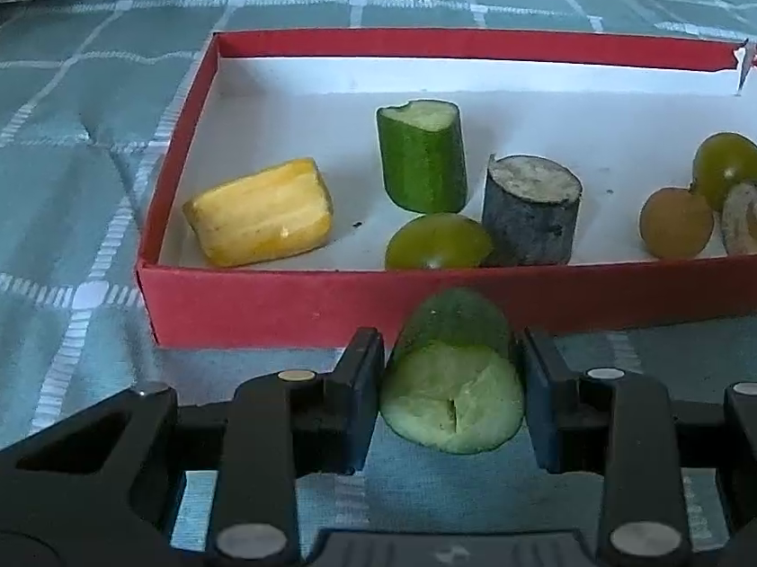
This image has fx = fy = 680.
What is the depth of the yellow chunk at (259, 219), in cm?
23.8
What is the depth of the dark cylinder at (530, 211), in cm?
23.1
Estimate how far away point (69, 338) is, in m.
0.187
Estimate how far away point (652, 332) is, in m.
0.220
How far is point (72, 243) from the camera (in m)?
0.226
